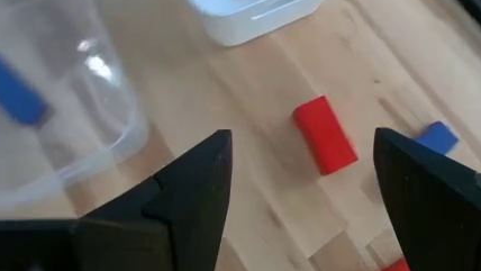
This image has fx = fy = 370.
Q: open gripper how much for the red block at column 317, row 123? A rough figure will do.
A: 0.03 m wide.
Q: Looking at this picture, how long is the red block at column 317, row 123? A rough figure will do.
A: Maybe 0.06 m.
